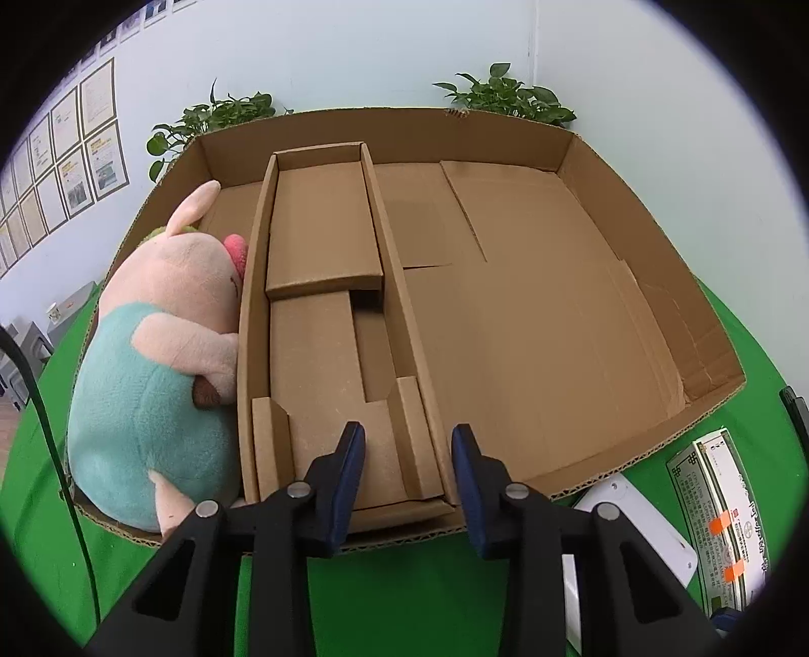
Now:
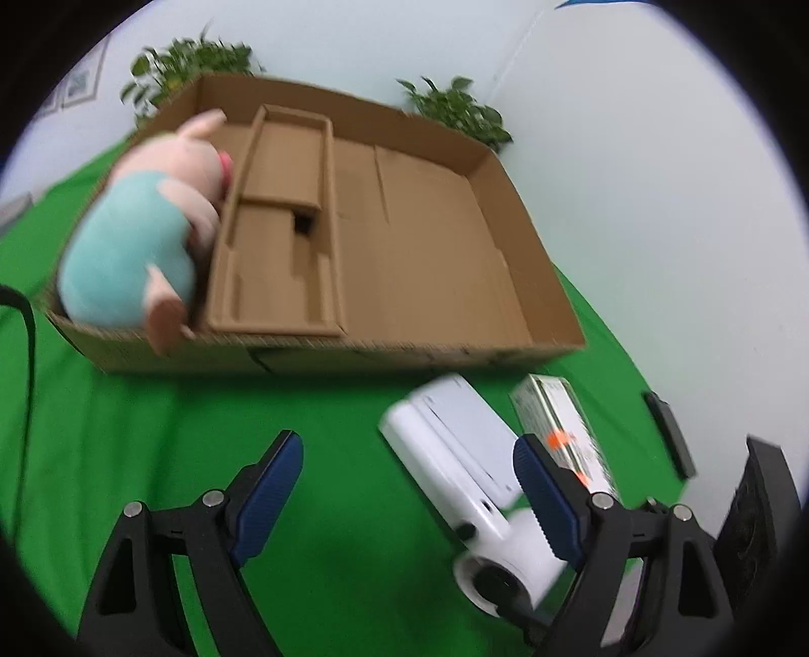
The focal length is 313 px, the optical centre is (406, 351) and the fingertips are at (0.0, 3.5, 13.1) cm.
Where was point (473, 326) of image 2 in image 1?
[622, 400]
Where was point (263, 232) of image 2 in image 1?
[309, 334]
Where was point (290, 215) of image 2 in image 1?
[345, 294]
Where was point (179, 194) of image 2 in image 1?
[163, 338]
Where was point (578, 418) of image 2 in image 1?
[740, 480]
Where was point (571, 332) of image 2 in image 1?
[726, 362]
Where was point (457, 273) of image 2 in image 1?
[585, 309]
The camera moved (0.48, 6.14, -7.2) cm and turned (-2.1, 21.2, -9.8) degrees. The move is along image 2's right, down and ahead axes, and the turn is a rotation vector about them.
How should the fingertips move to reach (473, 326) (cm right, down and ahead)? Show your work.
In image 1: (622, 400)
Lens distortion: too large to triangulate
Depth ≈ 31.2 cm
Right of the camera = (x − centre x) × depth ÷ focal length = (473 − 406) × 31.2 ÷ 313 = 6.7 cm
Down from the camera = (y − centre y) × depth ÷ focal length = (326 − 351) × 31.2 ÷ 313 = -2.5 cm
Offset = (right, down, depth) − fingertips = (6.7, -2.5, 31.2) − (0.0, 3.5, 13.1) = (6.7, -6.0, 18.1) cm
Would the fingertips close on that exact spot? no
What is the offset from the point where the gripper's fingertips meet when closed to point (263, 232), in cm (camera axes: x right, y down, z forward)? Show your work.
In image 1: (309, 334)
Lens distortion: too large to triangulate
Depth ≈ 20.5 cm
Right of the camera ≈ -10.7 cm
Down from the camera ≈ -8.9 cm
Offset = (right, down, depth) − fingertips = (-10.7, -8.9, 20.5) − (0.0, 3.5, 13.1) = (-10.7, -12.4, 7.4) cm
Would the fingertips close on that exact spot? no
